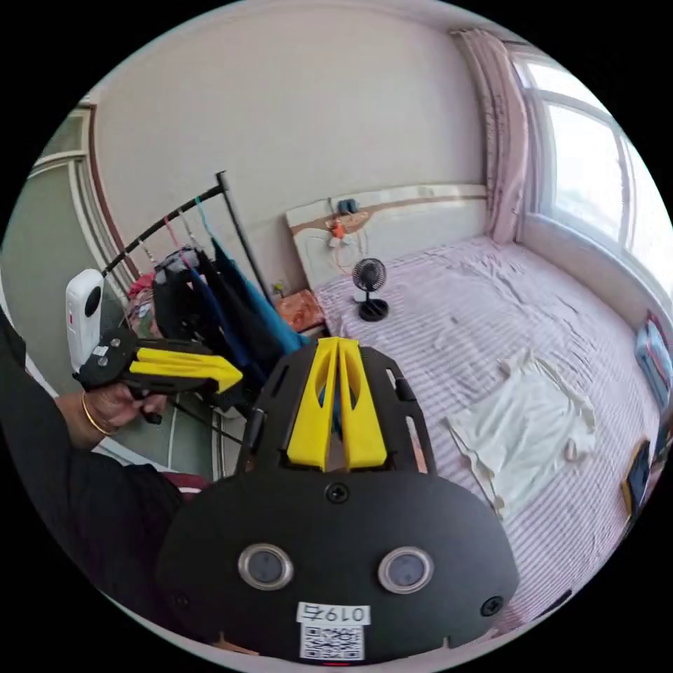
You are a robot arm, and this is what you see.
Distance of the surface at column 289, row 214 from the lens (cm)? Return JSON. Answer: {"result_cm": 102.4}
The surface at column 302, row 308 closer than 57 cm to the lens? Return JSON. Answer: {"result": false}
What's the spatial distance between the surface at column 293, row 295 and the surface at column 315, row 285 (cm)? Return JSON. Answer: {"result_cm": 16.8}
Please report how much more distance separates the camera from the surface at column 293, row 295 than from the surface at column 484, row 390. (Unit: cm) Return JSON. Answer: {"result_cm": 71.0}
